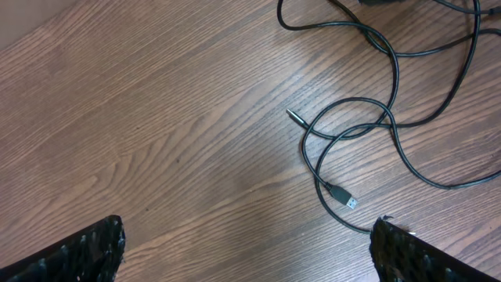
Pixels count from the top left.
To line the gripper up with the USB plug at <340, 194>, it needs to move 4.4 in to the right.
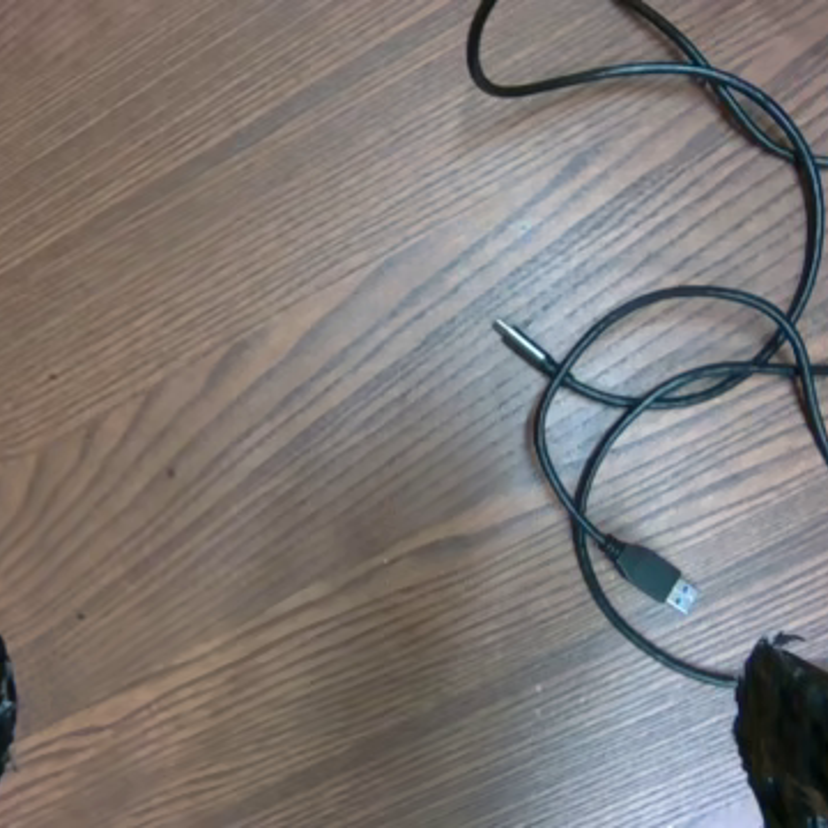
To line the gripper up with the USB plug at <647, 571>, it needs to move 4.4 in to the right.
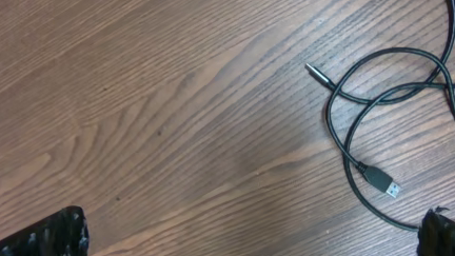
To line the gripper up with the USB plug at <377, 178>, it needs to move 4.4 in to the right.
